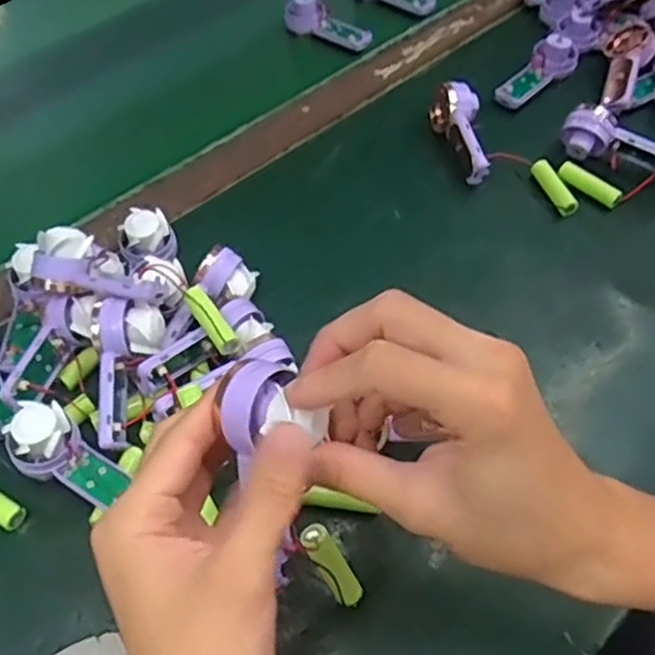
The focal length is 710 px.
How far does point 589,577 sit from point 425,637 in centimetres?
12.5

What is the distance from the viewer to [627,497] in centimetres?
29.2

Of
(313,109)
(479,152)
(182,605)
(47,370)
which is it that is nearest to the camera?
(182,605)

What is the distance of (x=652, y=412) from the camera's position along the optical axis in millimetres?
455

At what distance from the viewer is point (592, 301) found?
1.656 feet

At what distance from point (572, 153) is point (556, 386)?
0.211 meters

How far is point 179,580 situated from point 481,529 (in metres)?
0.110

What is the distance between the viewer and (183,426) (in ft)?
0.913

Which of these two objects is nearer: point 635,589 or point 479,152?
point 635,589

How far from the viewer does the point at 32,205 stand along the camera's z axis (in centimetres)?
82.2

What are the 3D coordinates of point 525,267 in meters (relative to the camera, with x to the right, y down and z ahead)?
(0.140, -0.043, 0.510)

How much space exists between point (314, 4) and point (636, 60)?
0.294 metres

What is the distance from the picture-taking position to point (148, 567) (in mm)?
242

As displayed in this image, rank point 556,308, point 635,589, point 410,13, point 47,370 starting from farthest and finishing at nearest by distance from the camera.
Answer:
point 410,13, point 556,308, point 47,370, point 635,589

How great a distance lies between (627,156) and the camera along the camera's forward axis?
569 millimetres

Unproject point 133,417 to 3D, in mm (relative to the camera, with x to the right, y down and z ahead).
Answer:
(-118, 55, 426)

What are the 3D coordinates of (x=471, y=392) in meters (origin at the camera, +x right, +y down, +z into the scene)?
(0.049, 0.023, 0.246)

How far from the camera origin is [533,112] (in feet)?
2.030

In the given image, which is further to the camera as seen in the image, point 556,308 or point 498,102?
point 498,102

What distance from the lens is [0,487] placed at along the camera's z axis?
1.321 feet

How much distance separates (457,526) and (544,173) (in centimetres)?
37.3

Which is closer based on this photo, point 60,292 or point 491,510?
point 491,510

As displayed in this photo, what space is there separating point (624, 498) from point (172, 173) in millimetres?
431
